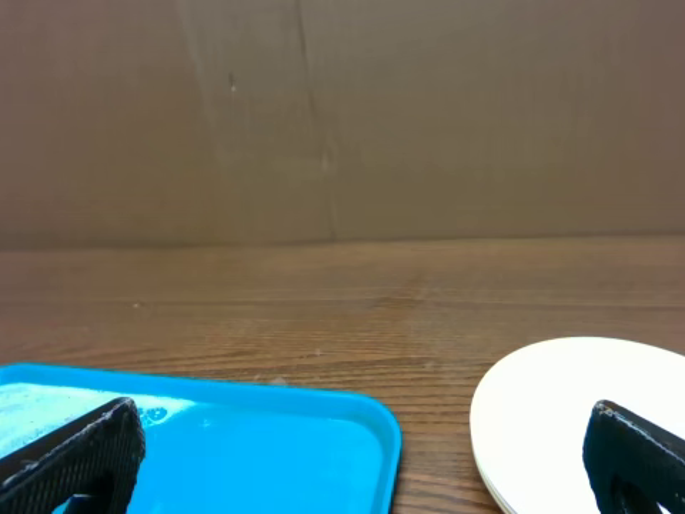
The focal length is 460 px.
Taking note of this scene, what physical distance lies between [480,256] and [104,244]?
0.60 metres

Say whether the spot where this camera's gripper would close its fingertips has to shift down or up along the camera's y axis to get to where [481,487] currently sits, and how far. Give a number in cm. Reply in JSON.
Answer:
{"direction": "down", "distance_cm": 10.7}

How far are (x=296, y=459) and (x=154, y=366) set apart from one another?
0.649ft

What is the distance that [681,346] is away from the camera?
1.194 feet

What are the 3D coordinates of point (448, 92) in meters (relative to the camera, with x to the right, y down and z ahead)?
(0.124, -0.191, 0.530)

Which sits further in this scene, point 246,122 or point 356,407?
point 246,122

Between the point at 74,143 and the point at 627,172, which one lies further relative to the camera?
the point at 74,143

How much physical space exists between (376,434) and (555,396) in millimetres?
133

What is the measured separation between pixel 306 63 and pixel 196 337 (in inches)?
13.39

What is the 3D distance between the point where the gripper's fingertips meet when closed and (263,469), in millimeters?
251

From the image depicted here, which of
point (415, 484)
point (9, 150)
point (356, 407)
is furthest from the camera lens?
point (9, 150)

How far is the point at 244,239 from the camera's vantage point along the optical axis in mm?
699

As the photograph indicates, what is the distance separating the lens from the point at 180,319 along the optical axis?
1.715ft

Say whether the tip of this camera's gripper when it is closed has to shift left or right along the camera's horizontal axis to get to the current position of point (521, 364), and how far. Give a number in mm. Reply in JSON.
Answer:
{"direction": "right", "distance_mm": 127}

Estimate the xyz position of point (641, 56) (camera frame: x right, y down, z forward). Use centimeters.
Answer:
(31.1, -20.9, 46.4)

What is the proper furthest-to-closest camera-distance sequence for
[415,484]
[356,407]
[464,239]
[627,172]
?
[464,239] > [627,172] > [356,407] > [415,484]

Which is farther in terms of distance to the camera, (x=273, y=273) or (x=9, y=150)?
(x=9, y=150)

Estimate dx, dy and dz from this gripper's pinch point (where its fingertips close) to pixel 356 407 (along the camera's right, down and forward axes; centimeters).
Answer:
(0.7, 7.6, 24.6)

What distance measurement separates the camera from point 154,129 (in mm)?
648

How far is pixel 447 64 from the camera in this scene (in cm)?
51.6

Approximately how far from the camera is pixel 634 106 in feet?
1.60

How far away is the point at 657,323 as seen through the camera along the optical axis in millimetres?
394

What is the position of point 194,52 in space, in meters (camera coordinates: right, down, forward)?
(-0.183, -0.255, 0.581)

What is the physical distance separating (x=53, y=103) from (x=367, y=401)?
2.072 ft

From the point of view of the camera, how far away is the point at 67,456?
2.91 inches

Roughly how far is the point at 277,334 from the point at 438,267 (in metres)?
0.21

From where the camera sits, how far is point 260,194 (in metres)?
0.66
